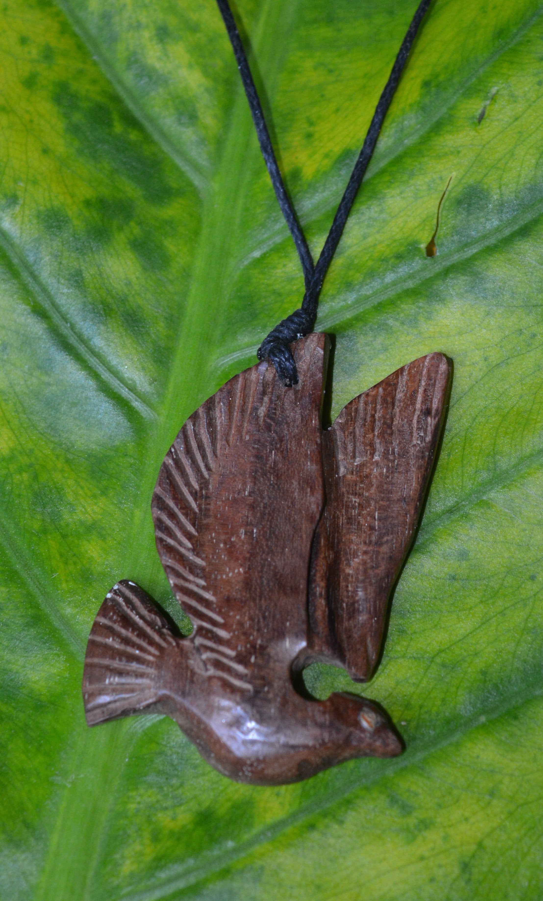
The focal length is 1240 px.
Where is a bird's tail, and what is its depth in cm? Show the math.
Pixel: (124, 655)
Opposite edges: (110, 718), (139, 586)
Size in pixels = √((139 - 110)² + (718 - 586)²) = 135 px
Real size ≈ 1.4 cm
Distance = focal length × real size / size in pixels = 1240 × 1.4 / 135 = 12.9 cm
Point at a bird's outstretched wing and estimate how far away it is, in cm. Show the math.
Pixel: (246, 518)
Opposite edges: (224, 686), (262, 364)
Size in pixels = √((262 - 224)² + (686 - 364)²) = 324 px
Real size ≈ 3.4 cm
Distance = focal length × real size / size in pixels = 1240 × 3.4 / 324 = 13.0 cm
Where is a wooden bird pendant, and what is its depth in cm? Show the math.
Pixel: (274, 569)
Opposite edges: (198, 749), (418, 359)
Size in pixels = √((418 - 198)² + (749 - 359)²) = 448 px
Real size ≈ 4.6 cm
Distance = focal length × real size / size in pixels = 1240 × 4.6 / 448 = 12.7 cm
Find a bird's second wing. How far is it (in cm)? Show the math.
Pixel: (374, 507)
Opposite edges: (336, 661), (409, 364)
Size in pixels = √((409 - 336)² + (661 - 364)²) = 306 px
Real size ≈ 3.3 cm
Distance = focal length × real size / size in pixels = 1240 × 3.3 / 306 = 13.4 cm
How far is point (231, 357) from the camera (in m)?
0.147
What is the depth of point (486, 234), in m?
0.146
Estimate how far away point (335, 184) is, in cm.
15.2
